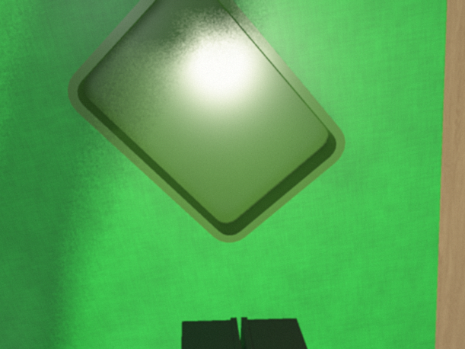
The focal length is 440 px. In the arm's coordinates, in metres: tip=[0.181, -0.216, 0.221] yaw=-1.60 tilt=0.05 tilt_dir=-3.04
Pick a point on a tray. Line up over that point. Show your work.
Tray: at (206, 112)
Spot straight below the gripper: (201, 95)
Offset right in the image ~ 0.004 m
Offset up in the image ~ -0.015 m
Image right, in the arm's axes = (cos(yaw), sin(yaw)) = (cos(-1.60), sin(-1.60)) = (-0.029, -1.000)
Image up, in the arm's axes = (-sin(yaw), cos(yaw)) = (1.000, -0.029)
Move = offset right * image right + offset up * image up = 0.004 * (-0.029, -1.000) + (-0.015) * (1.000, -0.029) = (-0.015, -0.004) m
Goal = tip + move = (0.181, -0.216) + (-0.015, -0.004) = (0.166, -0.220) m
Distance to move = sqrt((-0.015)**2 + (-0.004)**2) = 0.016 m
Lined up to begin with (within 0.02 m)? 0.016 < 0.02, so yes
